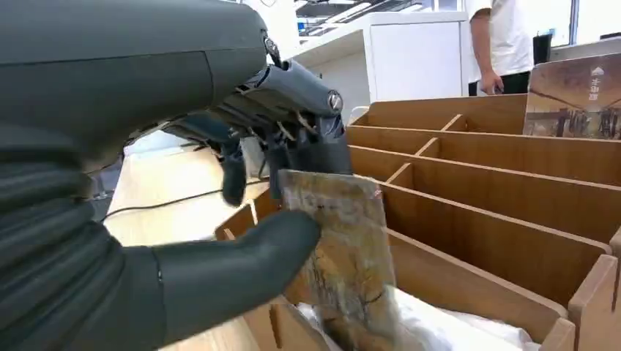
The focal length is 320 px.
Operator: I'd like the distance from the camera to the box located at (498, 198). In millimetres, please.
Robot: Looks like 137 millimetres.
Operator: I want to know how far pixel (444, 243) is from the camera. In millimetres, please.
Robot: Maybe 139 millimetres.
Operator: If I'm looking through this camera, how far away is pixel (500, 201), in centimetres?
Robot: The camera is 13.7 centimetres from pixel (500, 201).
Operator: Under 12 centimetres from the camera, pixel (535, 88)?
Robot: No
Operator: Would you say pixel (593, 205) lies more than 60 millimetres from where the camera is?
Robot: Yes
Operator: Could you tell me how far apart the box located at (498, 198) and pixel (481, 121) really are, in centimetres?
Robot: It's about 7.9 centimetres.
